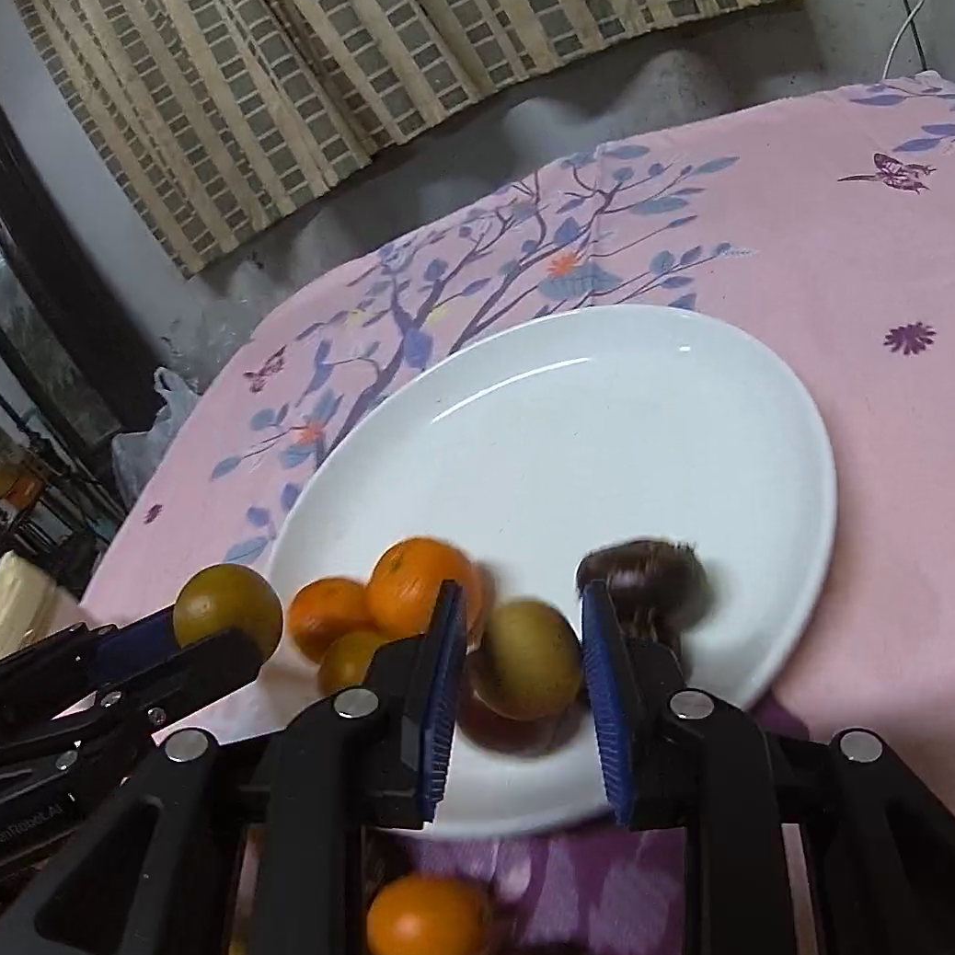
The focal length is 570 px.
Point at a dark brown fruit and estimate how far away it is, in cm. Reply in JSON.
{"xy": [641, 569], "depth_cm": 16.6}
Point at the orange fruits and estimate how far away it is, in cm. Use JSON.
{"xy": [420, 583], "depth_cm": 20.0}
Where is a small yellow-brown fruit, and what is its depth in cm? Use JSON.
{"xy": [526, 657], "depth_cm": 12.4}
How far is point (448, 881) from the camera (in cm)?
13.3
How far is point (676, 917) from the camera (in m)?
0.12
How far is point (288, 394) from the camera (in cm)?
48.9
